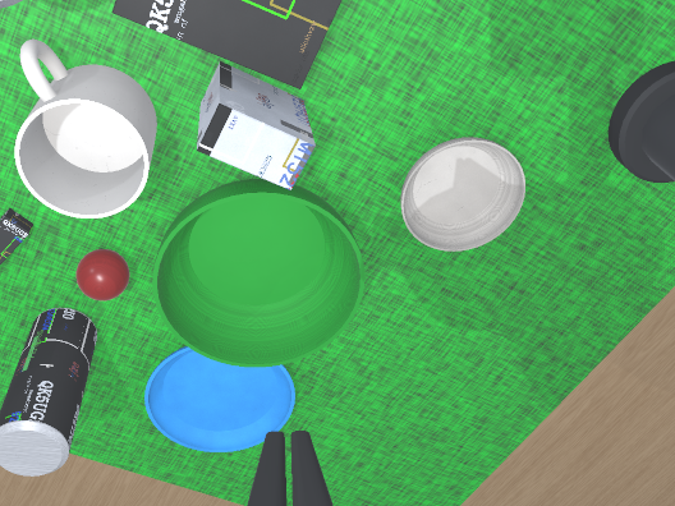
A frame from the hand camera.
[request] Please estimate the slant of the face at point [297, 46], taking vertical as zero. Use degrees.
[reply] 90 deg.
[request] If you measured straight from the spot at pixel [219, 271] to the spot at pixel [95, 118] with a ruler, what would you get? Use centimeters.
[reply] 15.2 centimetres.
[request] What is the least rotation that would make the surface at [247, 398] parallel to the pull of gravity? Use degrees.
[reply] 90 deg.
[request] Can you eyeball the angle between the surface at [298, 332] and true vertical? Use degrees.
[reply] 16 deg.
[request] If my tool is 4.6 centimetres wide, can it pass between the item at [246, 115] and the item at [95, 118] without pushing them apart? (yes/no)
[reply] No.
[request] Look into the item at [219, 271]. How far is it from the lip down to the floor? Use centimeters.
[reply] 5.0 centimetres.
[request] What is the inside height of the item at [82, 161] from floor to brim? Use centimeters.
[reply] 6.3 centimetres.
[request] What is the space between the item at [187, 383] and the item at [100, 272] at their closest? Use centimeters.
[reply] 7.6 centimetres.
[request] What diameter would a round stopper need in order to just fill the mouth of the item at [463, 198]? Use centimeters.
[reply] 9.0 centimetres.
